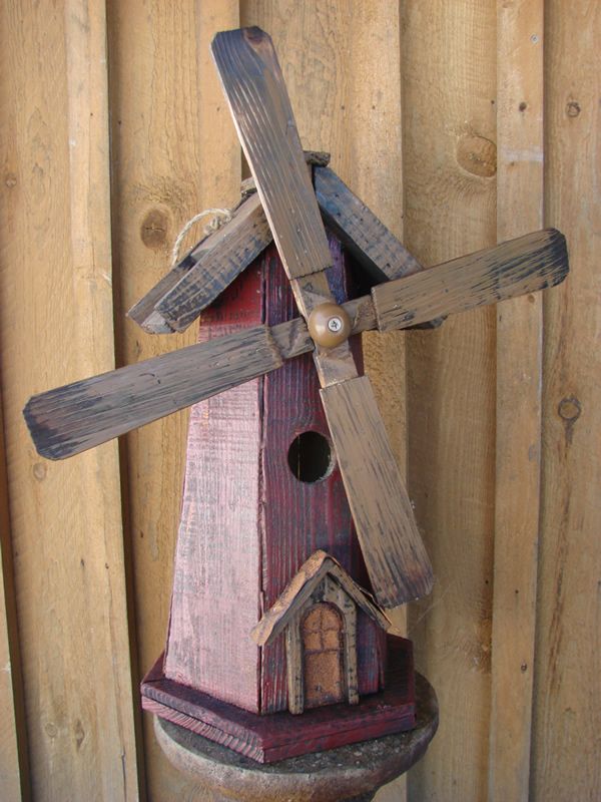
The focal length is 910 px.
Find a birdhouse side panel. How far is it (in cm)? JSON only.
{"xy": [221, 527], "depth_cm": 69.4}
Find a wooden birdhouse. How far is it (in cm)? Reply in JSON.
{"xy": [285, 439], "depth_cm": 68.1}
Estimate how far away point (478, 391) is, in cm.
90.7
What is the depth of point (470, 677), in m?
0.925
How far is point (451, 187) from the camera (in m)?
0.901
